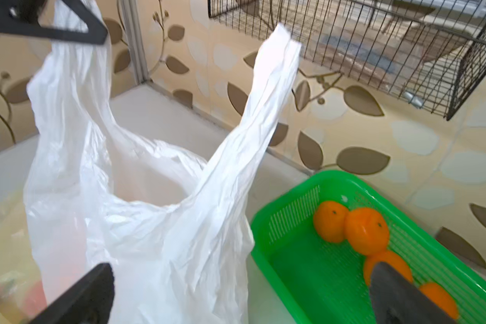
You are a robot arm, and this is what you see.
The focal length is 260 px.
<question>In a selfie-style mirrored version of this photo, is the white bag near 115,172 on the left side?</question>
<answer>no</answer>
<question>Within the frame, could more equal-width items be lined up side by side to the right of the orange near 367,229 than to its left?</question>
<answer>no</answer>
